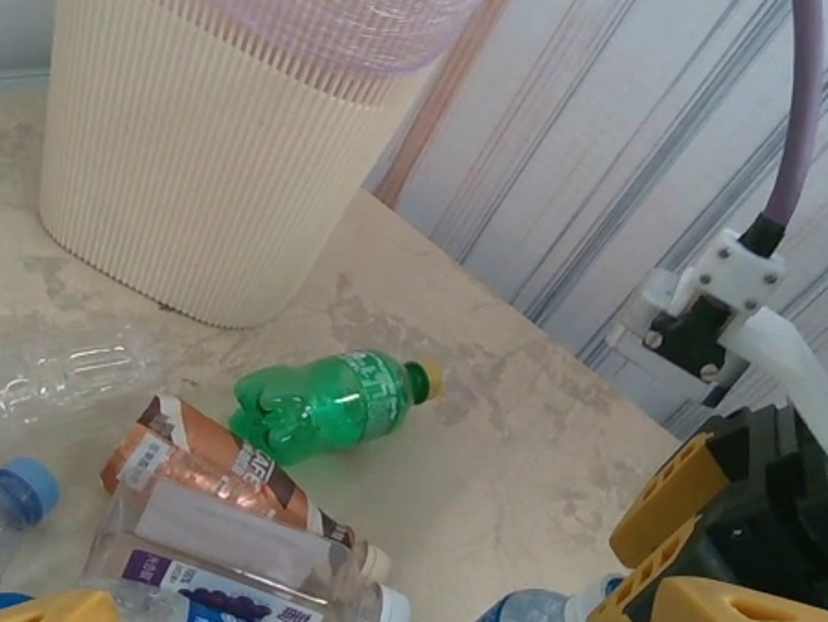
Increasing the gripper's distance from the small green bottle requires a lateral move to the right.
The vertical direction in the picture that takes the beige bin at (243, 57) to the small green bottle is down.
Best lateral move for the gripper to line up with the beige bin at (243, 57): left.
